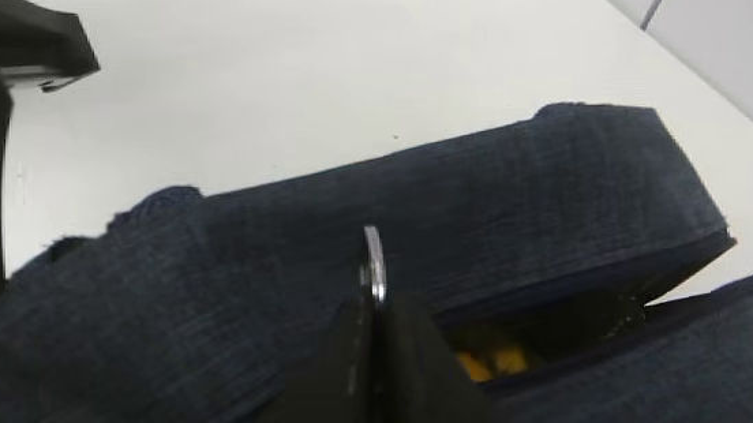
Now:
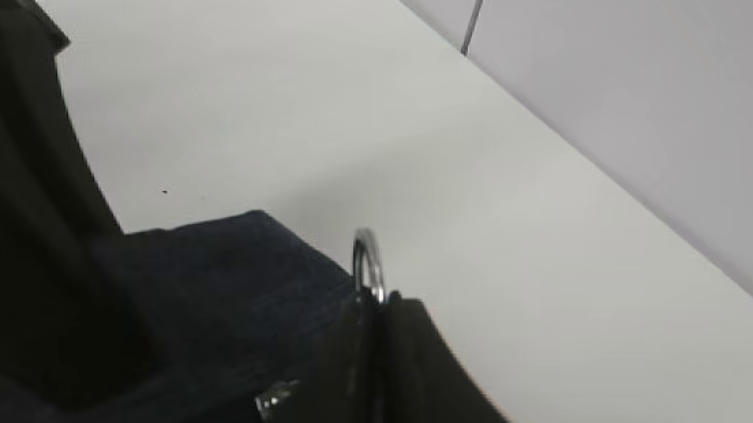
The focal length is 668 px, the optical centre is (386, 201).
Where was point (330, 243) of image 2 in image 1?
hidden
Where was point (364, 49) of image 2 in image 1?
[551, 22]
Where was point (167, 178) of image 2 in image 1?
[392, 125]
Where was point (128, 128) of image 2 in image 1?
[354, 81]
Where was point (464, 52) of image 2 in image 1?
[643, 27]
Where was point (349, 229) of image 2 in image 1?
hidden
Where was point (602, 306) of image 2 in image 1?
out of view
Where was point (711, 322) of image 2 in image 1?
out of view
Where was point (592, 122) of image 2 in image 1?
out of view
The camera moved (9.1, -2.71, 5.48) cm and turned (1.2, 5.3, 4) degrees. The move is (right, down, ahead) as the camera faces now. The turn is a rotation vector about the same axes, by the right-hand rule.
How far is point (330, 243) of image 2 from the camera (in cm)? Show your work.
In image 1: hidden, so can't triangulate
Estimated depth ≈ 38.8 cm
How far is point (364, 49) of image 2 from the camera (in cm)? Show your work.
In image 1: (551, 22)
Lens distortion: small
Corrected for the turn = (551, 22) rotated by (-1.2, -5.3, -4) degrees = (474, 31)
Disparity in x = 474 - 364 = 110 px
Pixels from centre = 474 - 386 = 88 px
Depth = (focal length · move right - pixels from centre · move ahead) / disparity = (668 · 9.1 - 88 · 5.48) / 110 = (6078.8 - 482.24) / 110 = 5596.56 / 110 = 50.9 cm
